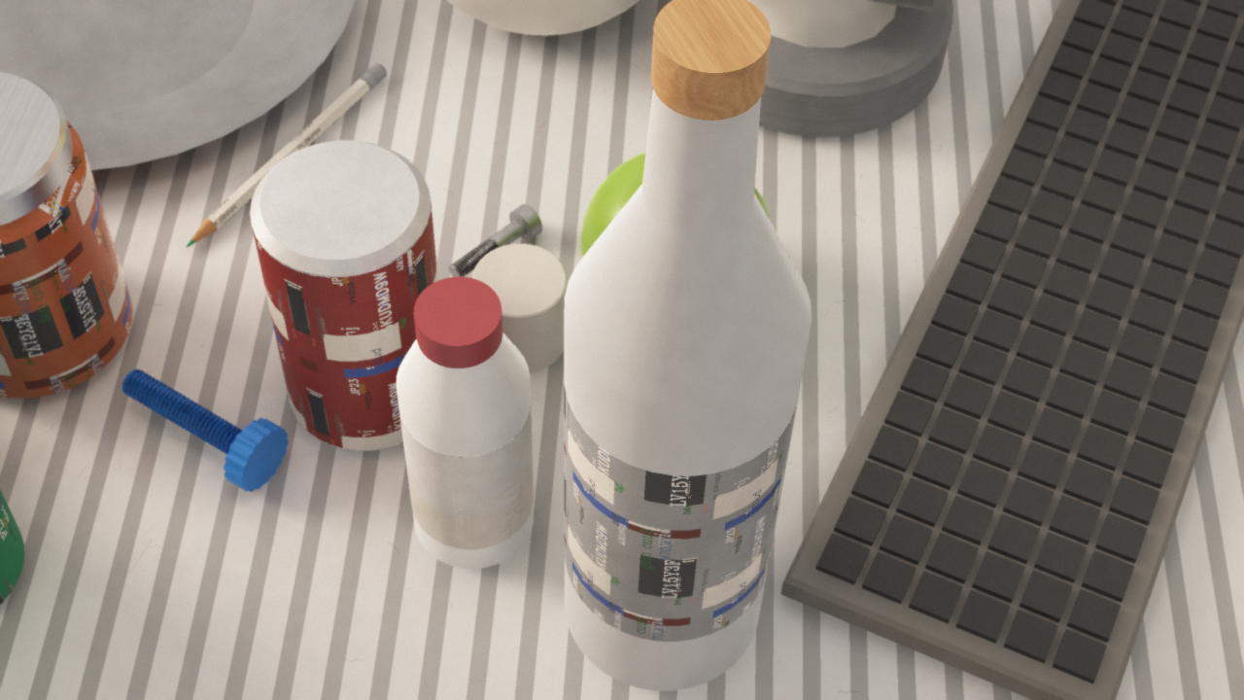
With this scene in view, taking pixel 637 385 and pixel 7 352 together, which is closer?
pixel 637 385

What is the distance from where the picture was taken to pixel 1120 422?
0.74 metres

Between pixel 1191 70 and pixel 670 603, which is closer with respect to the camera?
pixel 670 603

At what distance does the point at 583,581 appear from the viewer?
64.3 centimetres

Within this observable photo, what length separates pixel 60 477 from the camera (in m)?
0.73

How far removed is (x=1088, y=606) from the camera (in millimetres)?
686

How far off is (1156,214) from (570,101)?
0.903 feet

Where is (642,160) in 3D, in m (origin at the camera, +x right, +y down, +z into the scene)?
(0.009, -0.078, 0.745)

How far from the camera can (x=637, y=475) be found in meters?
0.56

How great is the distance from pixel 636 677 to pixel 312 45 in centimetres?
35.8

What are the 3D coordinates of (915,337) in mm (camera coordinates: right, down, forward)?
(124, -5, 764)

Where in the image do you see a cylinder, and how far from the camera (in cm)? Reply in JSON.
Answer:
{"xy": [529, 299], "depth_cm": 73.7}

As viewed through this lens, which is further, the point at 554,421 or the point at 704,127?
the point at 554,421

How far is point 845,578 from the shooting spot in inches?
27.23

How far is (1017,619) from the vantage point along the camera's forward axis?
681mm

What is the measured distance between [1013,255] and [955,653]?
197 mm

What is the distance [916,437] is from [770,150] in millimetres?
179

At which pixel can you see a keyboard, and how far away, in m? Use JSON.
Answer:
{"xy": [1054, 365], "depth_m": 0.757}

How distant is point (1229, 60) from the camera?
865mm
